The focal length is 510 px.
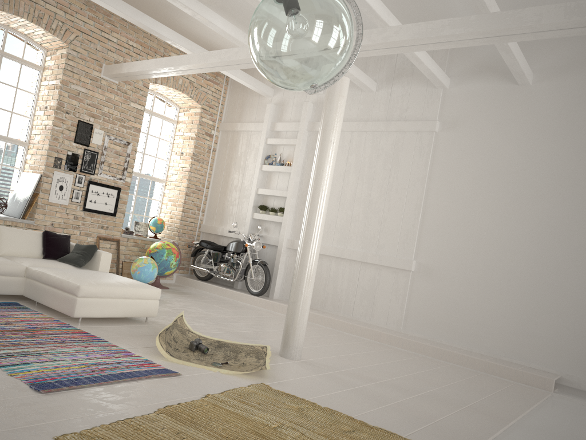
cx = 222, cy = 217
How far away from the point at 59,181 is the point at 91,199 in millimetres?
705

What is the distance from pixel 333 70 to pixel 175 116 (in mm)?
8950

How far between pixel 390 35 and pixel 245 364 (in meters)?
3.69

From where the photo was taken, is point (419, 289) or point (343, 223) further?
point (343, 223)

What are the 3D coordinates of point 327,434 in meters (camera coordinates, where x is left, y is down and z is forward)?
(-0.69, 1.43, 3.37)

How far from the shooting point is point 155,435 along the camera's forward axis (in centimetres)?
286

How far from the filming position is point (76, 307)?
5186 mm

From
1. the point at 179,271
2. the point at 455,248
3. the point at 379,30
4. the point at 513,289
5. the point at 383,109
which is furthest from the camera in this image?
the point at 179,271

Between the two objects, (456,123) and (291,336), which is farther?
(456,123)

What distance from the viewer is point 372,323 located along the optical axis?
8.31 m

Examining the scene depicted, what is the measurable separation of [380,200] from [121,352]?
5.60 meters

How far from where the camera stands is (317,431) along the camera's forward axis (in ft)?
11.1

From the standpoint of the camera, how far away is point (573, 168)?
688 centimetres

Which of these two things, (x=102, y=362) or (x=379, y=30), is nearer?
(x=102, y=362)

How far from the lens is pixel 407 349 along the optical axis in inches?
290

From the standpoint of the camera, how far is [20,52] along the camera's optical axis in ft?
27.5

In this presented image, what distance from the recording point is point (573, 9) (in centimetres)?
433

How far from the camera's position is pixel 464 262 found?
7.59 m

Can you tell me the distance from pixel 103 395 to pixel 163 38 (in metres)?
6.28

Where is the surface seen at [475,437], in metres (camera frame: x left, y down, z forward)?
(-1.93, 1.68, 3.90)

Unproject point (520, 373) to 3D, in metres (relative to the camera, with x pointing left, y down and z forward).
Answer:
(-3.76, 1.96, 6.44)

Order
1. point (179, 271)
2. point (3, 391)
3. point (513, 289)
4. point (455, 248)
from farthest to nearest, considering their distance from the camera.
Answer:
point (179, 271) → point (455, 248) → point (513, 289) → point (3, 391)

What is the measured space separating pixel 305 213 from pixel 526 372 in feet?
11.9
